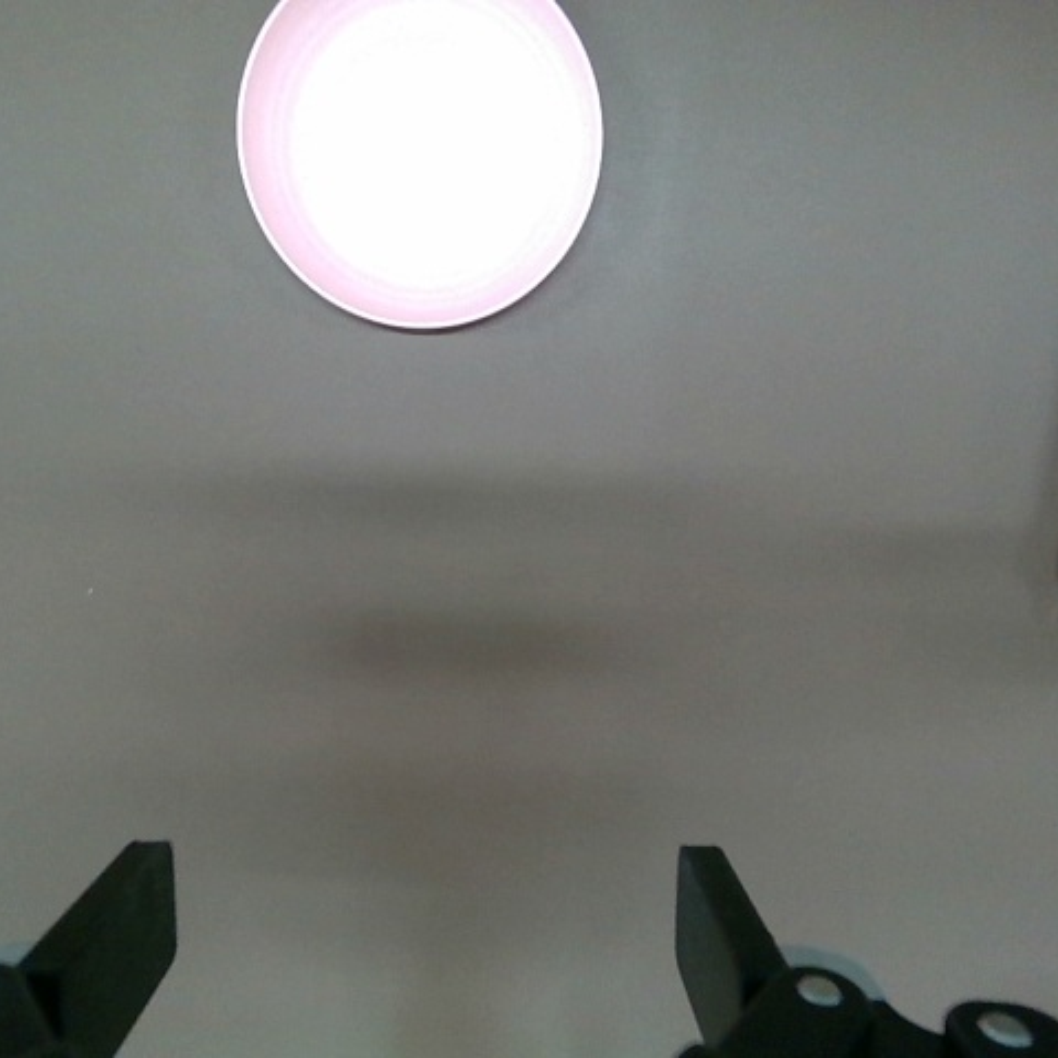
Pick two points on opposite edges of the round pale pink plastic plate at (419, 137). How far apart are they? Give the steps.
Actual span ≈ 19.5 cm
Opposite edges: (241, 164), (598, 164)
Span in the image = 598 - 241 = 357 px
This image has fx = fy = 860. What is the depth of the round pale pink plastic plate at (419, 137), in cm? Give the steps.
Distance = focal length × actual span / span in the image = 860 × 19.5 / 357 = 47.0 cm
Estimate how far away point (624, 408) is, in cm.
51.9
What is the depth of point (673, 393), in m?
0.52
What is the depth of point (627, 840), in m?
0.59
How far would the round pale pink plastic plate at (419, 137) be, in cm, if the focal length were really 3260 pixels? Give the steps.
Distance = focal length × actual span / span in the image = 3260 × 19.5 / 357 = 178.1 cm
